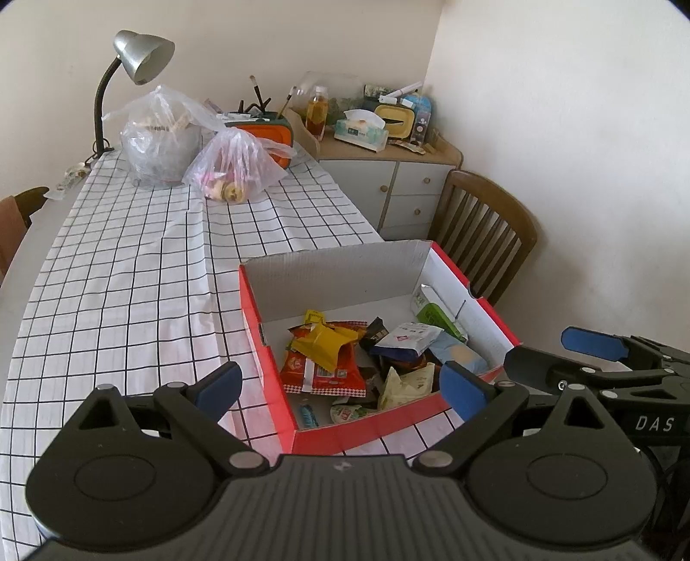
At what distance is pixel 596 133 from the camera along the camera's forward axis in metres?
0.61

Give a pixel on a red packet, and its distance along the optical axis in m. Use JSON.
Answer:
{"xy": [321, 367], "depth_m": 0.342}

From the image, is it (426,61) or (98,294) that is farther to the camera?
(426,61)

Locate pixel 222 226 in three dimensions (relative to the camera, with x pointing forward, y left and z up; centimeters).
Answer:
(57.8, 22.7, 11.5)

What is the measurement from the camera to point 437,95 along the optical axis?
1.13 m

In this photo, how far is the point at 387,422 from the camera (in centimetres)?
28.2

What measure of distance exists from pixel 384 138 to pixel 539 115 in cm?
52.6

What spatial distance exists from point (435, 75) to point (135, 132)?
115.1 cm

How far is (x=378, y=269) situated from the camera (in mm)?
452

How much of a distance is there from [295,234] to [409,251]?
9.38 inches

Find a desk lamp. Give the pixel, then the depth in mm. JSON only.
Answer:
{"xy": [138, 58], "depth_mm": 489}

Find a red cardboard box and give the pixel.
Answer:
(268, 345)

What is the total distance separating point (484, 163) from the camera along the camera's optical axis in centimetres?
103.0

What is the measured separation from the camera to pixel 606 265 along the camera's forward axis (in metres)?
0.68

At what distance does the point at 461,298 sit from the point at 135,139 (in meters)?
0.74

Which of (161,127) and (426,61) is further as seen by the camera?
(426,61)

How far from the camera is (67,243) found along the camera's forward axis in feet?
1.51

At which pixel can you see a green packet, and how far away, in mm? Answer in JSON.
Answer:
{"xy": [438, 315], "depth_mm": 436}

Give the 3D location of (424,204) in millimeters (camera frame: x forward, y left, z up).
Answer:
(1174, -314, 313)

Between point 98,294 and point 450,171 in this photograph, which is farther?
point 450,171

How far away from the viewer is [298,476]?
2.13 inches
